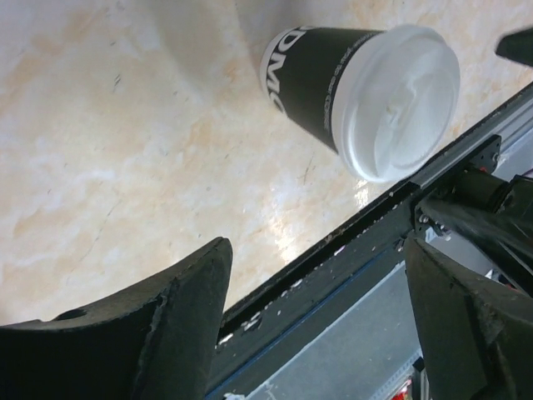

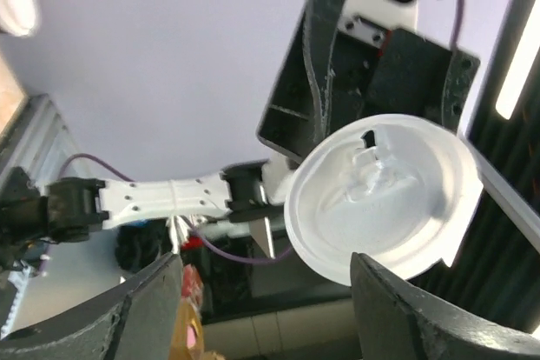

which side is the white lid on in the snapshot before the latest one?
right
